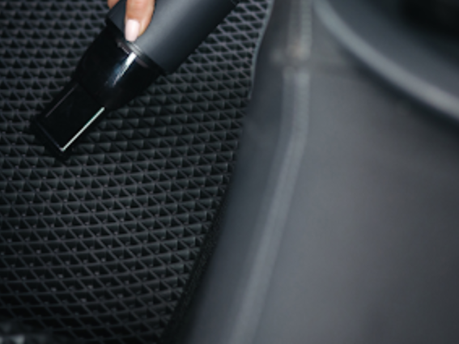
> Tell me if the point at column 370, row 83 is farther away than the point at column 190, row 111.
no
> Find the real distance, not the image one, between the vacuum nozzle at column 94, row 90 and the point at column 190, row 111. In inches, please.
3.9 inches
> How far is the vacuum nozzle at column 94, row 90 from me, looking through this camera? In inches, please.
38.6 inches
> What distance separates the point at column 32, row 192 from the camera? In inches, please.
37.9 inches
> How far away from the viewer does the point at column 306, row 167 sit? In inches, please.
26.8 inches
